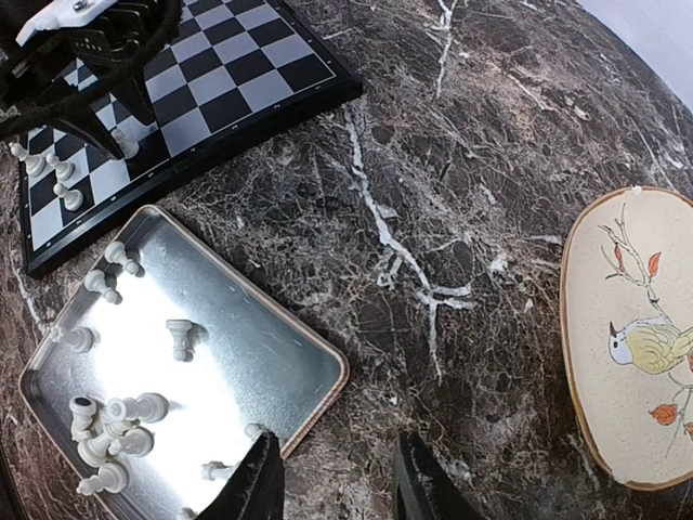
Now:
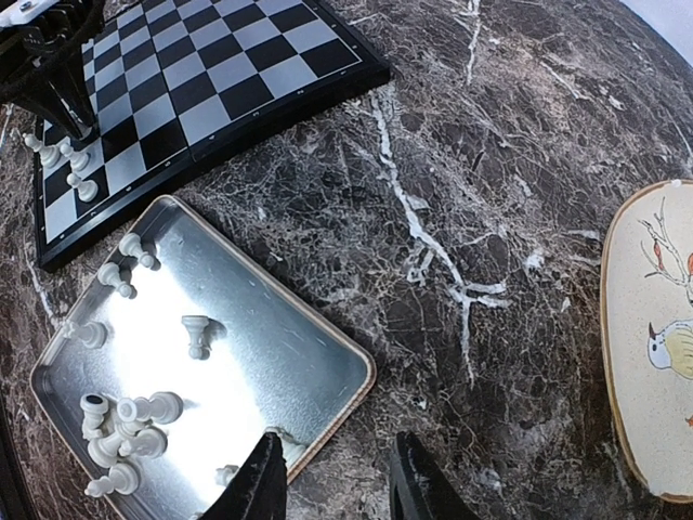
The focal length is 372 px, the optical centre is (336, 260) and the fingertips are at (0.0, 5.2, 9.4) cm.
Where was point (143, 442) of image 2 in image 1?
[131, 441]
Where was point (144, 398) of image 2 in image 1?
[132, 398]
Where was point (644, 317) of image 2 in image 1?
[605, 317]
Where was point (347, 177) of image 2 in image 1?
[320, 187]
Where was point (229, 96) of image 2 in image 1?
[209, 110]
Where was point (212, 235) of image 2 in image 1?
[194, 243]
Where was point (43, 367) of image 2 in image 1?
[32, 372]
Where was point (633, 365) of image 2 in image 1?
[595, 362]
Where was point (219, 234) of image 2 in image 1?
[200, 242]
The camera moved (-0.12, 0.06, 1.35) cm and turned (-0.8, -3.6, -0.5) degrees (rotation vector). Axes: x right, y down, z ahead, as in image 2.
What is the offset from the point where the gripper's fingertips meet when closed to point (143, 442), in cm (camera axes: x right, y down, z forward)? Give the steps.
Same point in image 1: (131, 441)
Lens distortion: too large to triangulate
Estimated depth ≈ 17.5 cm
Right of the camera ≈ -11.0 cm
Down from the camera ≈ 10.4 cm
Offset = (right, down, depth) − fingertips = (-11.0, 10.4, 17.5) − (0.0, 5.2, 9.4) = (-11.0, 5.2, 8.1) cm
Between the fingers? no
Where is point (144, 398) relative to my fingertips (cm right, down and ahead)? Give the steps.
Same point in image 1: (132, 398)
Lens distortion: too large to triangulate
Estimated depth ≈ 17.9 cm
Right of the camera ≈ -10.7 cm
Down from the camera ≈ 7.7 cm
Offset = (right, down, depth) − fingertips = (-10.7, 7.7, 17.9) − (0.0, 5.2, 9.4) = (-10.7, 2.5, 8.5) cm
Between the fingers? no
